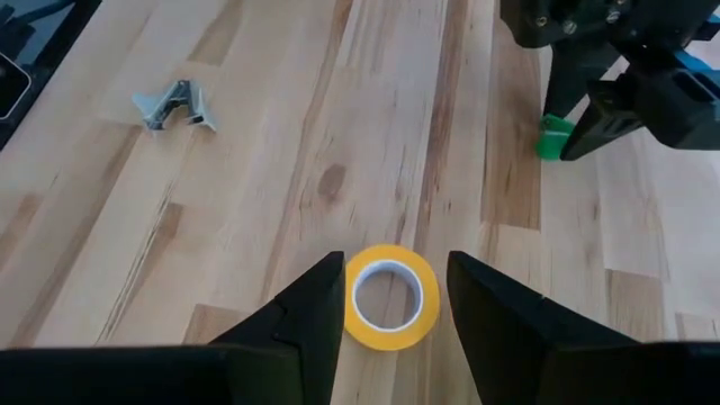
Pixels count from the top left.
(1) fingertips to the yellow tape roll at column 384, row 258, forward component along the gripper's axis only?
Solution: Roughly 102 mm ahead of the tips.
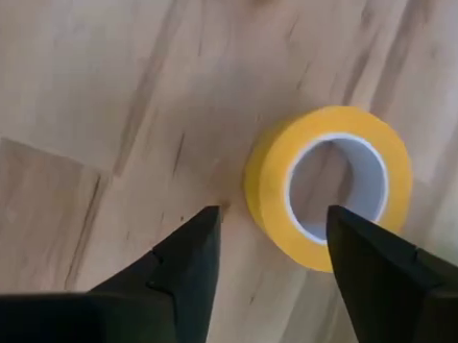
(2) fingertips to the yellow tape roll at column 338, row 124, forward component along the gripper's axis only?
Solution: Roughly 24 mm ahead of the tips.
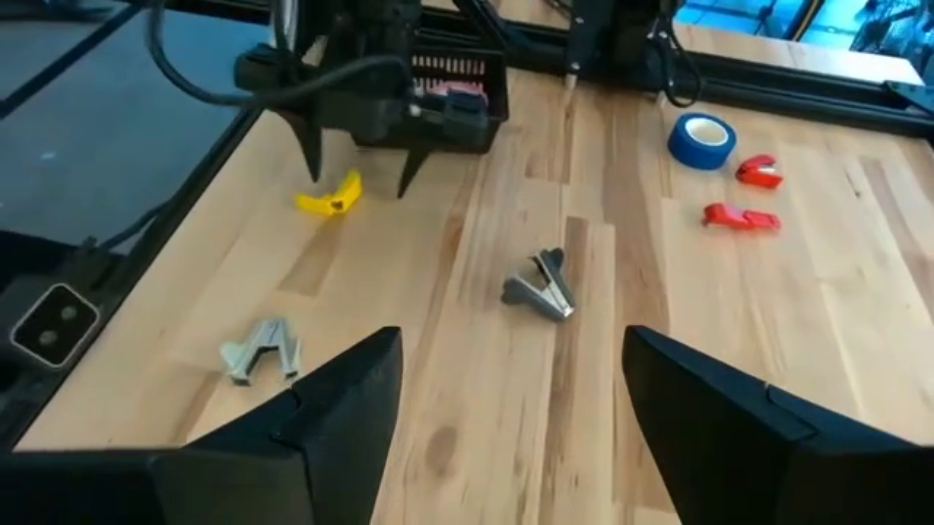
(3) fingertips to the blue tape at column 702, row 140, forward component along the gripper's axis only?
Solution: Roughly 389 mm ahead of the tips.
